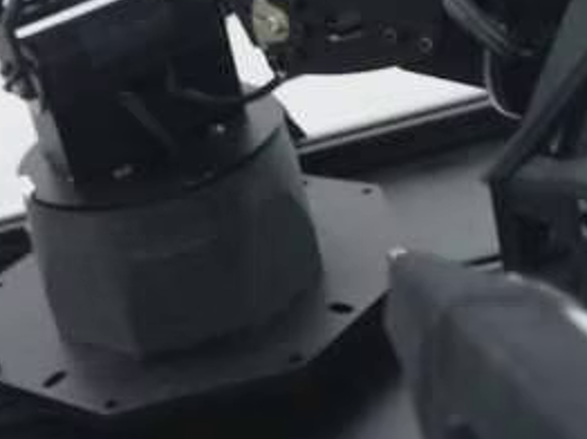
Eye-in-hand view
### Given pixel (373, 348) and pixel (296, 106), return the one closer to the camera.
pixel (373, 348)

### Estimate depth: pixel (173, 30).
roughly 56.2 centimetres

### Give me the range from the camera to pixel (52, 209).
roughly 60.1 centimetres

